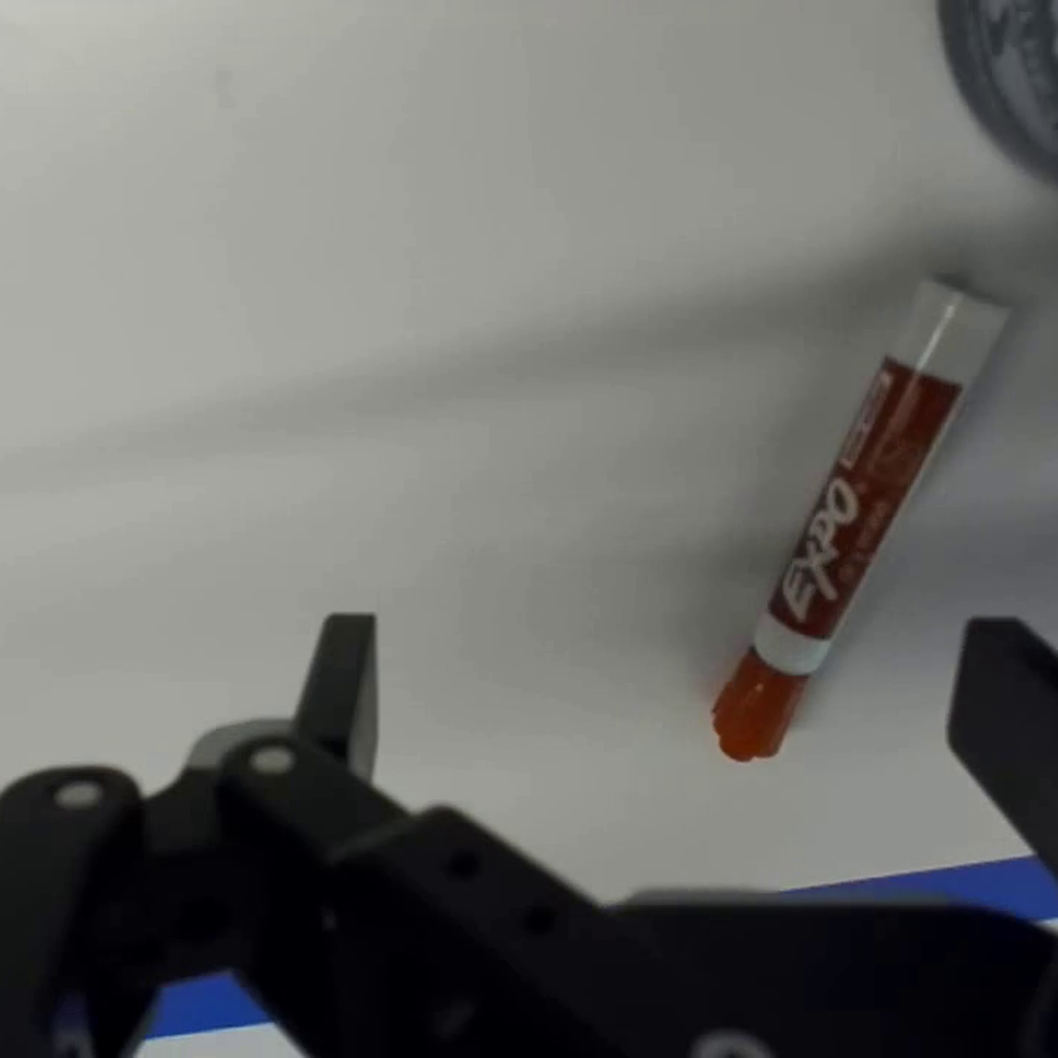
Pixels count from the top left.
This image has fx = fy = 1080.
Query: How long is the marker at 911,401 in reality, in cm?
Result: Maybe 12.0 cm.
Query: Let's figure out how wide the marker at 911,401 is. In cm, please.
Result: I'd say 1.7 cm.
